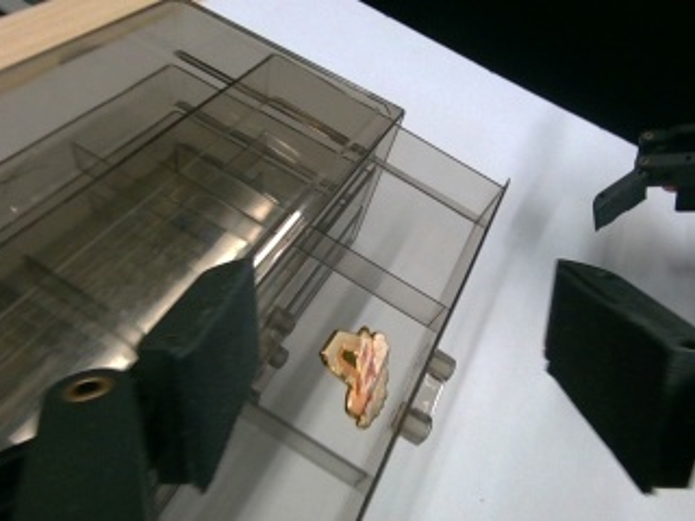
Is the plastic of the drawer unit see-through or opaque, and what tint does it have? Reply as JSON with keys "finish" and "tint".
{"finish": "see-through", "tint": "smoky grey"}

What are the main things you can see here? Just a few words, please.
Clear drawer unit, small gold-edged trinket, black gripper jaws, white table

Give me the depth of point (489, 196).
22.4 centimeters.

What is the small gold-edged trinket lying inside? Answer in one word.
Drawer

